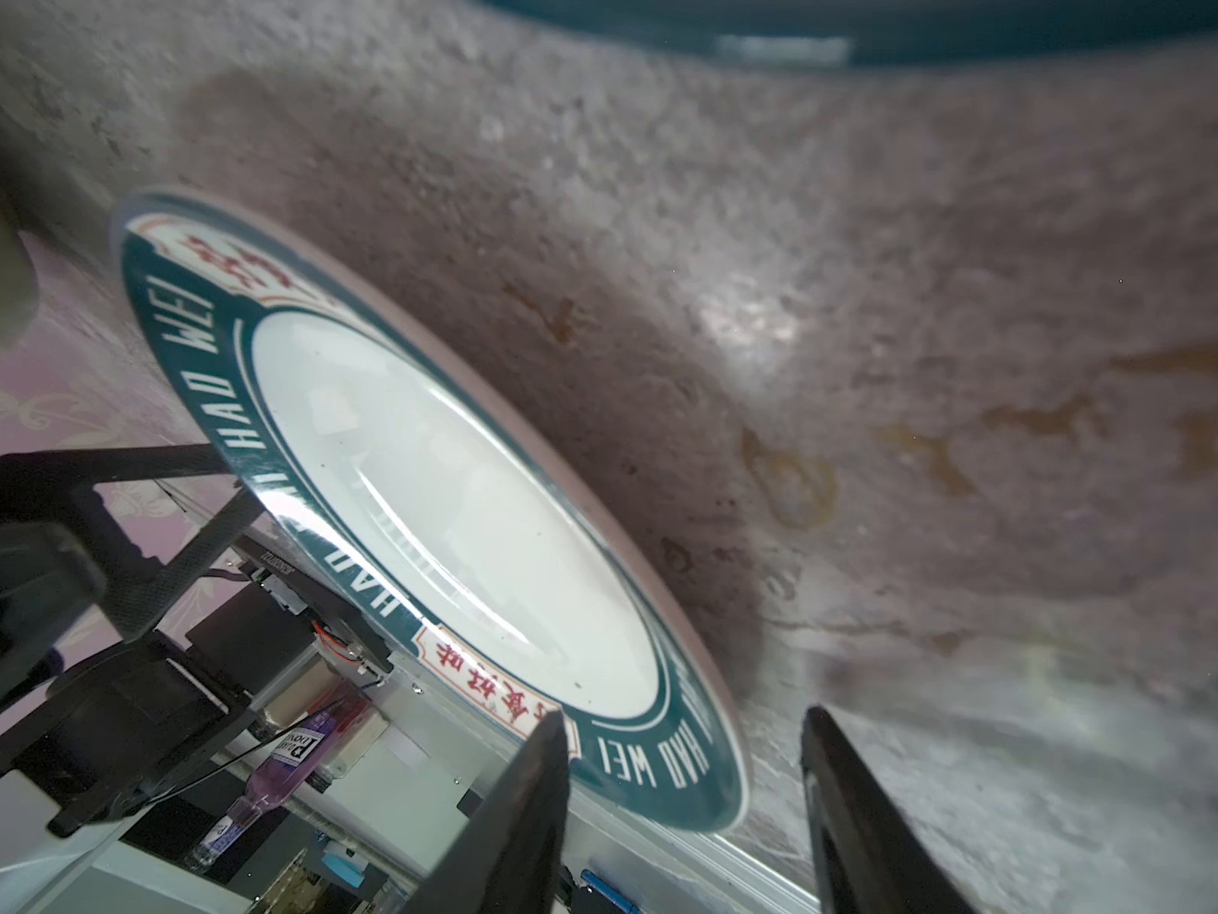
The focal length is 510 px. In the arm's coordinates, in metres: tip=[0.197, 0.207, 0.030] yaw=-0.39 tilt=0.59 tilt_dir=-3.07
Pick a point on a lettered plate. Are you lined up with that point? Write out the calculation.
Lettered plate: at (421, 493)
Spot straight below the gripper: (696, 700)
Gap right in the image ≈ -0.083 m
Gap up in the image ≈ 0.005 m
Image right, in the arm's axes = (cos(yaw), sin(yaw)) = (cos(-0.39), sin(-0.39)) = (0.925, -0.380)
Image up, in the arm's axes = (-sin(yaw), cos(yaw)) = (0.380, 0.925)
Move = gap right × image right + gap up × image up = -0.083 × (0.925, -0.380) + 0.005 × (0.380, 0.925) = (-0.075, 0.036) m
Target = tip + move = (0.197, 0.207) + (-0.075, 0.036) = (0.122, 0.243) m
Length of the move = √((-0.075)² + 0.036²) = 0.083 m
Lined up (within 0.02 m)? 0.083 ≥ 0.02, so no
